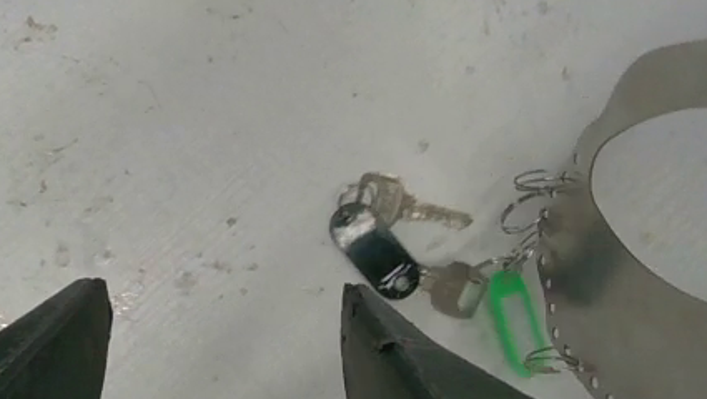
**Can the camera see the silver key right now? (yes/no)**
yes

